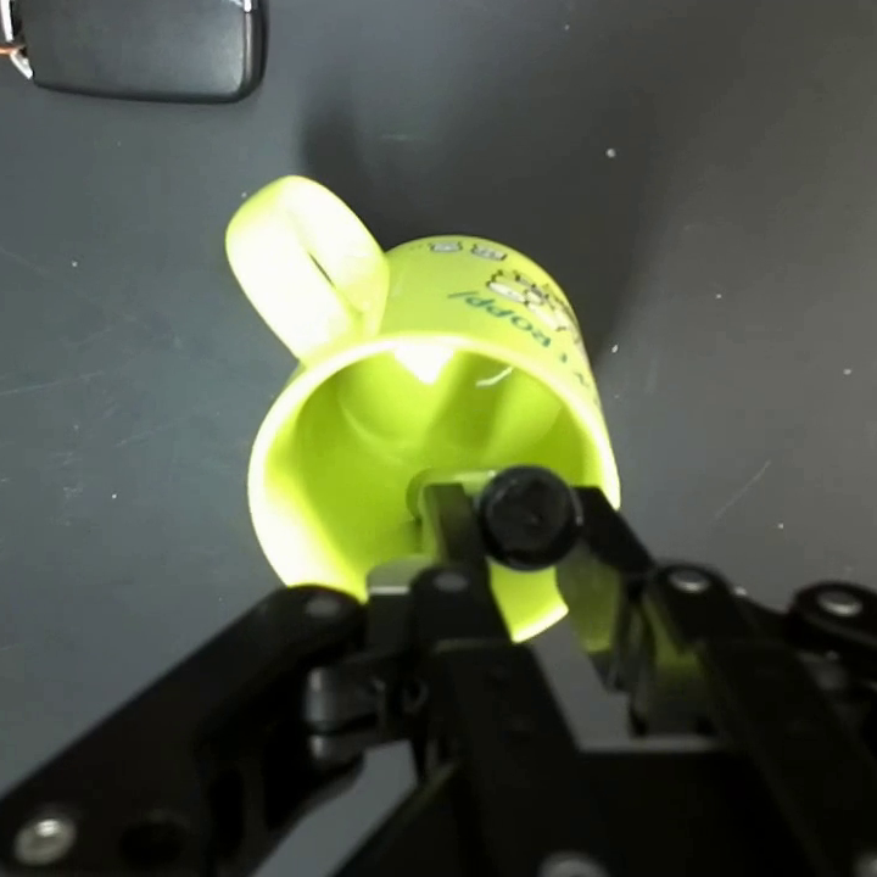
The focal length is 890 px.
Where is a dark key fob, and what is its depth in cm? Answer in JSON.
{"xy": [141, 50], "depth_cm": 25.1}
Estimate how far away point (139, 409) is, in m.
0.319
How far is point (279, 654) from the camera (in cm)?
10.9
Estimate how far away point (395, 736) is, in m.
0.124
